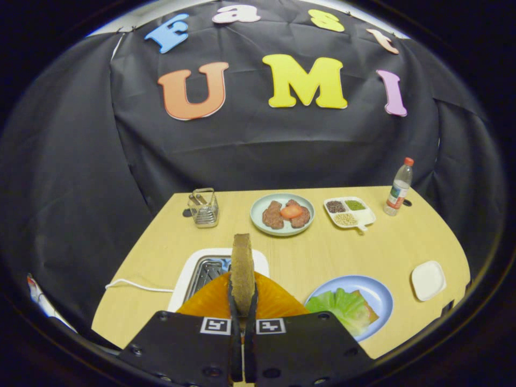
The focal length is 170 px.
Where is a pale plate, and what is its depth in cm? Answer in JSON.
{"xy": [281, 198], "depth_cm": 60.7}
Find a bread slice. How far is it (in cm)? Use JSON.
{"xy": [241, 256], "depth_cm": 12.4}
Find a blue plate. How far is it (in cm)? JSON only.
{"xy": [372, 289], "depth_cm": 24.7}
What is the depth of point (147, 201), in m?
0.85
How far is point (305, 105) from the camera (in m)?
0.59
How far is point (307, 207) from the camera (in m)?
0.55
